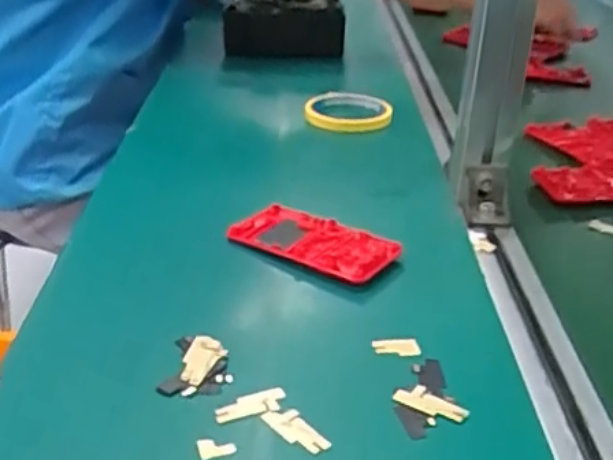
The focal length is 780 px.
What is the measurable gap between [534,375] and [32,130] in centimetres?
80.3

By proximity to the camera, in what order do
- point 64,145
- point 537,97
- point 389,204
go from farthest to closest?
point 64,145
point 537,97
point 389,204

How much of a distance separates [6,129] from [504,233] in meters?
0.72

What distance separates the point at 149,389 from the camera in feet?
2.05

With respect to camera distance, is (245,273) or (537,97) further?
(537,97)

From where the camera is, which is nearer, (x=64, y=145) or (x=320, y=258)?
(x=320, y=258)

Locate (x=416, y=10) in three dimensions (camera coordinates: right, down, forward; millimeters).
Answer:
(182, -363, 1278)

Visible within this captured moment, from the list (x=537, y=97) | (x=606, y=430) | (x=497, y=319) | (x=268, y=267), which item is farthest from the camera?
(x=537, y=97)

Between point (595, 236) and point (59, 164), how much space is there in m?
0.70

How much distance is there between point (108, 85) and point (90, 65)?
0.129 feet

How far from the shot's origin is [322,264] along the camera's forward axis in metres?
0.54

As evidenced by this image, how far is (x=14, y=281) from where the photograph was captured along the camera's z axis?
4.841ft

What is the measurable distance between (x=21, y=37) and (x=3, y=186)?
0.20 m

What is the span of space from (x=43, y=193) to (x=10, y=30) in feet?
0.71

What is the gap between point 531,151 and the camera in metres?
0.75

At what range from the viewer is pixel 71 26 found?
97.3 centimetres

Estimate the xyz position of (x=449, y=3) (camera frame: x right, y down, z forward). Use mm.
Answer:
(216, -342, 1169)

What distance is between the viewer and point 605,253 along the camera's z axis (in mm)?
647

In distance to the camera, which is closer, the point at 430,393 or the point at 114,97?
the point at 430,393

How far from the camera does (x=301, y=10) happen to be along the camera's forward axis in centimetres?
103.2

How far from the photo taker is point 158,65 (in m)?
1.00

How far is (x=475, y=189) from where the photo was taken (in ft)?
2.04

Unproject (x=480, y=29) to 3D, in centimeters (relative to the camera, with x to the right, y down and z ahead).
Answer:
(11.5, -13.3, 51.1)
